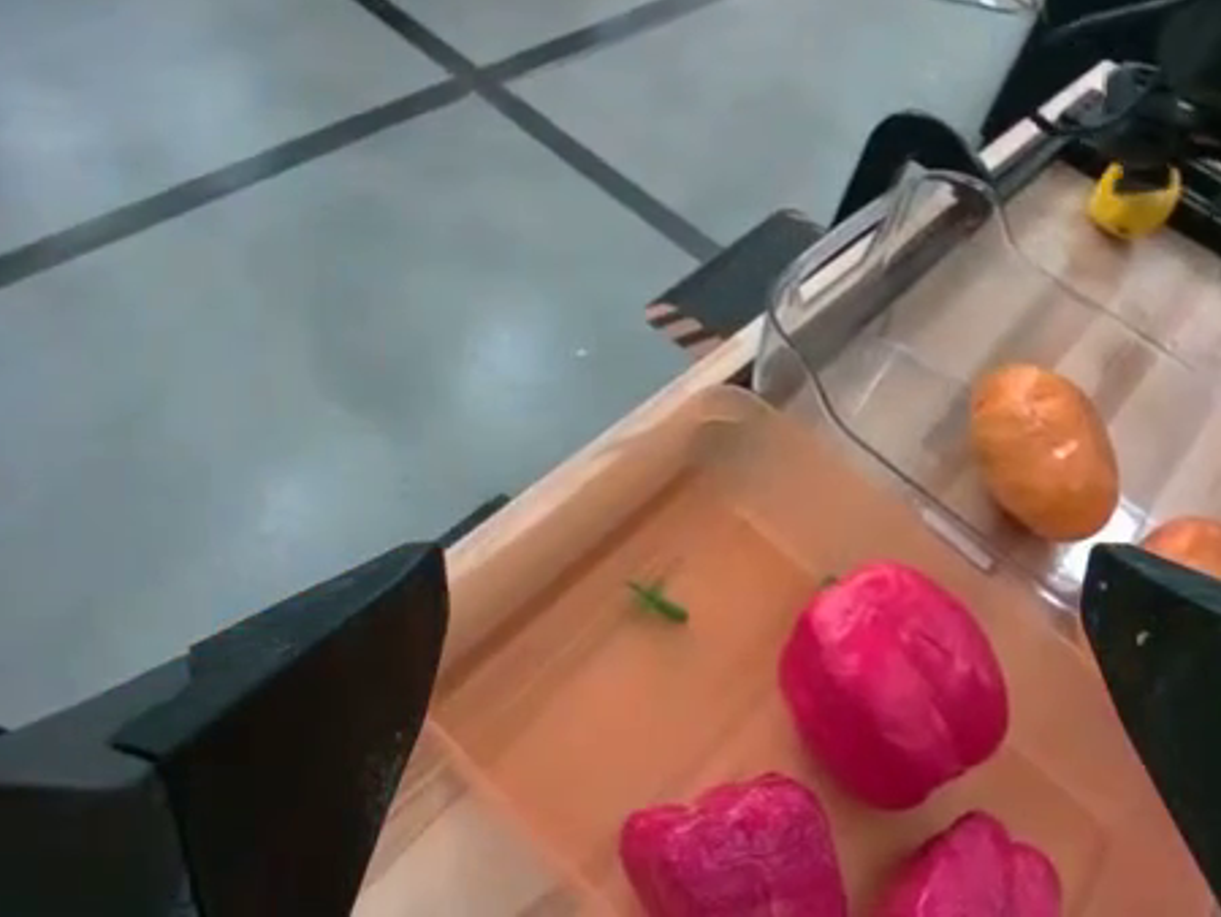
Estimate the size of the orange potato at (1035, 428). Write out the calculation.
Real span ≈ 8.9 cm
Edge pixels: (1014, 363), (1073, 538)
Span in the image = sqrt((1073 - 1014)^2 + (538 - 363)^2) = 185 px
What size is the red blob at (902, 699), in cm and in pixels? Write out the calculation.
Real span ≈ 7.8 cm
Edge pixels: (828, 588), (954, 778)
Span in the image = sqrt((954 - 828)^2 + (778 - 588)^2) = 228 px
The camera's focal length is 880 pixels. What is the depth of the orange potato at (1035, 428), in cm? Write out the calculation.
Distance from the camera = focal length * real span / span in the image = 880 * 8.9 / 185 = 42.3 cm
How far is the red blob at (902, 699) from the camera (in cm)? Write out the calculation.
Distance from the camera = focal length * real span / span in the image = 880 * 7.8 / 228 = 30.1 cm
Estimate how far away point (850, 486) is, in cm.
37.3
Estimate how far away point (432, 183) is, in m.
1.813
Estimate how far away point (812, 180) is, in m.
2.059
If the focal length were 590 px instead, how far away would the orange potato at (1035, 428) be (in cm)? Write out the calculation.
Distance from the camera = focal length * real span / span in the image = 590 * 8.9 / 185 = 28.4 cm
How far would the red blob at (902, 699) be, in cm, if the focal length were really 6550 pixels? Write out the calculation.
Distance from the camera = focal length * real span / span in the image = 6550 * 7.8 / 228 = 224.1 cm
